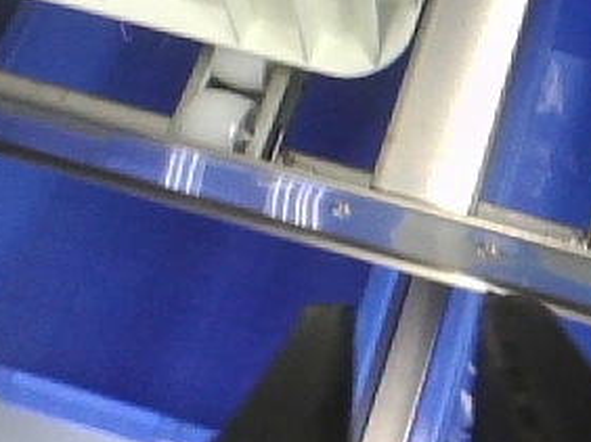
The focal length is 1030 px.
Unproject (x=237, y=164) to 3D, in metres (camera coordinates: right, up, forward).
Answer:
(-0.021, 0.021, 0.388)

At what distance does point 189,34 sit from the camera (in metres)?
0.367

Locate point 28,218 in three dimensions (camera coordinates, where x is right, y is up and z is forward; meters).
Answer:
(-0.227, 0.004, 0.945)

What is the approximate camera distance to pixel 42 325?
37.12 inches

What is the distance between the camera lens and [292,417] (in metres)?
0.091

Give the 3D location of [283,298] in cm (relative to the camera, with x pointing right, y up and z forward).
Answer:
(-0.9, -6.6, 92.1)

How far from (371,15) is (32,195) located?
644 millimetres

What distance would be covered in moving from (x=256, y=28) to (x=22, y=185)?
0.601m

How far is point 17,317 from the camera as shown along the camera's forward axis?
3.084 ft

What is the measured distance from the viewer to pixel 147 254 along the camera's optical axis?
959 mm

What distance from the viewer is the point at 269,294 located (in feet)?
3.059

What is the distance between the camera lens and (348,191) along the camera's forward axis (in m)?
0.370

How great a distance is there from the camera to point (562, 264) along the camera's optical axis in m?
0.364

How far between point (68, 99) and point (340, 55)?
11.5 centimetres

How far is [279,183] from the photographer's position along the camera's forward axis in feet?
1.257
